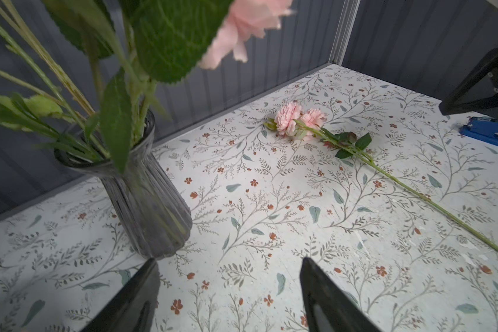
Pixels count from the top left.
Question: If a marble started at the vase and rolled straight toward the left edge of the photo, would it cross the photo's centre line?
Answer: no

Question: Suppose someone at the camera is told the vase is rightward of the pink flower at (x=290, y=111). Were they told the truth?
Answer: no

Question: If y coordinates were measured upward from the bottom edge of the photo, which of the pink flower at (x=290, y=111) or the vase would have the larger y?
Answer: the pink flower

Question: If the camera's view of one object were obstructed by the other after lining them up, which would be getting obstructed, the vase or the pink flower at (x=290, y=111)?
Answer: the pink flower

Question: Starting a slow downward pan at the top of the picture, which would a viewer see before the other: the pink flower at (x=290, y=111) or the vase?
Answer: the pink flower

